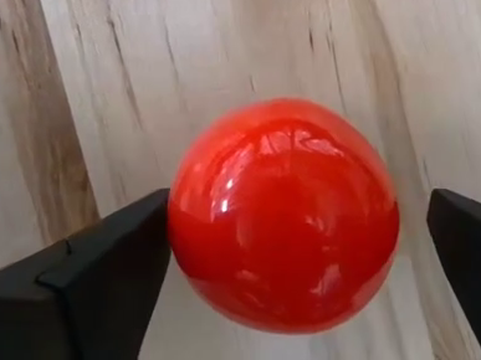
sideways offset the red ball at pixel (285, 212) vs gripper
0.8 centimeters left
